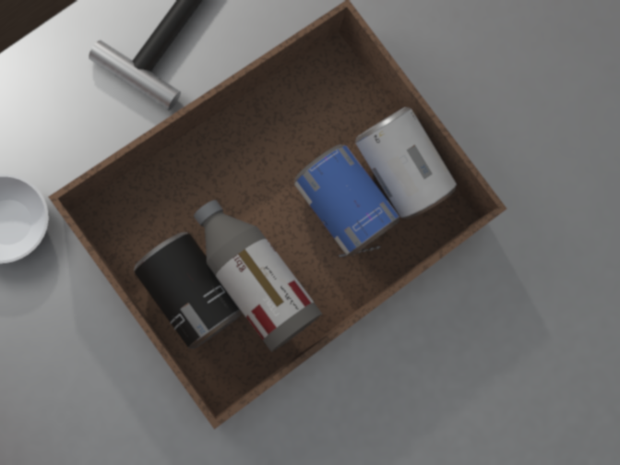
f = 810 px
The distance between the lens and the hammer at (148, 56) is 94.6 cm.
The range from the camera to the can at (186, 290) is 85.7 cm.
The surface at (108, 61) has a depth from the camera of 94.1 cm.
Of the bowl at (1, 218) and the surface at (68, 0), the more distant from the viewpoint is the surface at (68, 0).
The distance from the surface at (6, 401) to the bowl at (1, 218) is 20.4 cm.
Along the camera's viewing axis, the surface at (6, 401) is 89.5 cm out.
